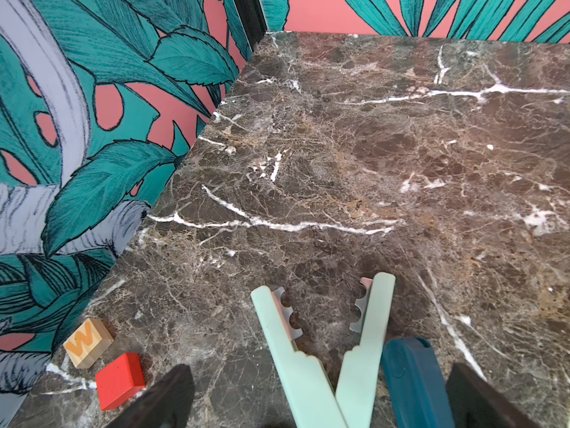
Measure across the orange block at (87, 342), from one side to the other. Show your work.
Real size ≈ 3.2 cm
Opposite edges: (75, 331), (100, 355)
Apparent size = √((100 − 75)² + (355 − 331)²) = 35 px
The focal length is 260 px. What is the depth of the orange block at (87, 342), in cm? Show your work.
Depth = focal length × real size ÷ apparent size = 260 × 3.2 ÷ 35 = 23.8 cm
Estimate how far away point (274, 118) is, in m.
0.35
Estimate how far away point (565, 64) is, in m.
0.31
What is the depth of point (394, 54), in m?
0.37
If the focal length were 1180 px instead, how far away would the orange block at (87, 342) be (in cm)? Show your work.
Depth = focal length × real size ÷ apparent size = 1180 × 3.2 ÷ 35 = 107.9 cm
